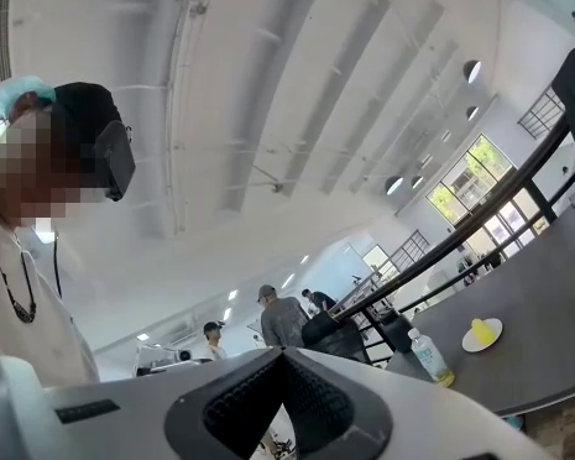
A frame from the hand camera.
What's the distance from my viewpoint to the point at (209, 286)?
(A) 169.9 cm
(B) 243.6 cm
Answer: B
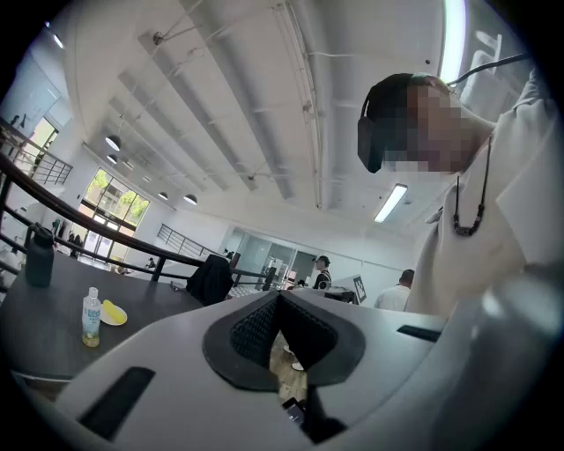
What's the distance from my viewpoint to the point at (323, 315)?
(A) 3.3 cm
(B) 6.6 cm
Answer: B
